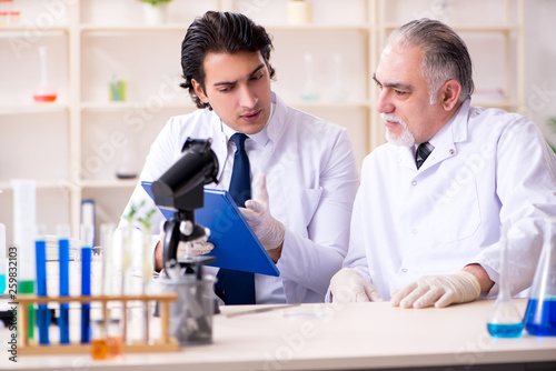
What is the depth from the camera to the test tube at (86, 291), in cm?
156.0
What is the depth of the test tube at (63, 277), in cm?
155.2
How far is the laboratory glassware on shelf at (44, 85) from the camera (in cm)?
374.7
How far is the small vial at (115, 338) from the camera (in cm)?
151.3
